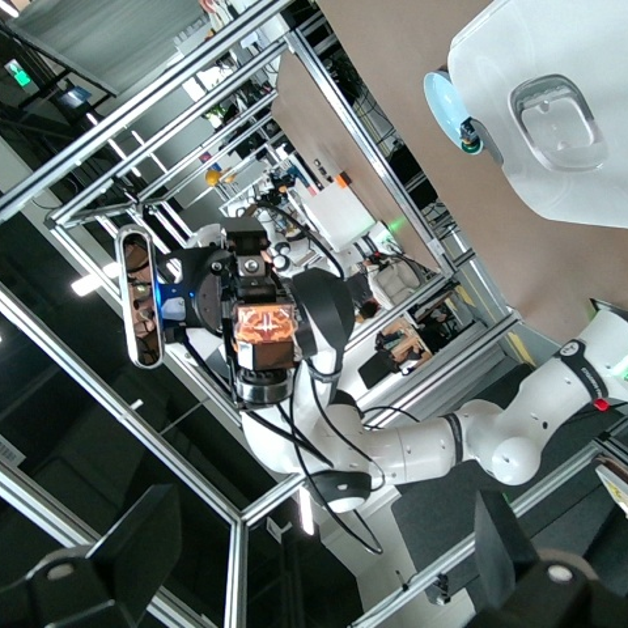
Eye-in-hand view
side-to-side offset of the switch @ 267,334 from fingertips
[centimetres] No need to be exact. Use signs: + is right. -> -7
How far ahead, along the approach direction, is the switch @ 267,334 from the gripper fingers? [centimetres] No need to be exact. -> 25
